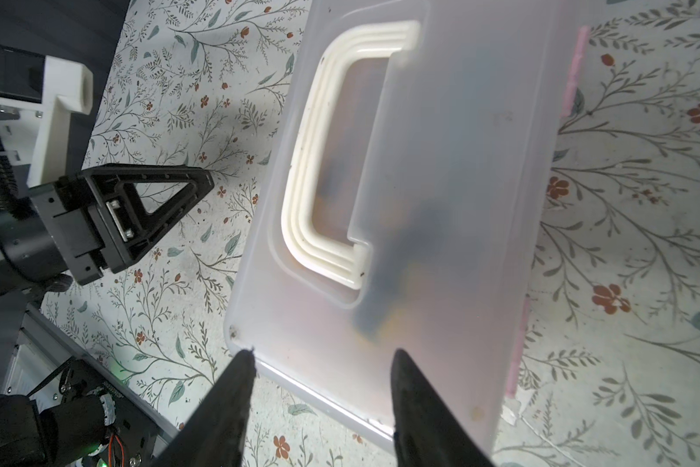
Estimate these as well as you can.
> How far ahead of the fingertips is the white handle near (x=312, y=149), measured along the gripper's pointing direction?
9.0cm in the pointing direction.
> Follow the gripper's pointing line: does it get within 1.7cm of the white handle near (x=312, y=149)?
No
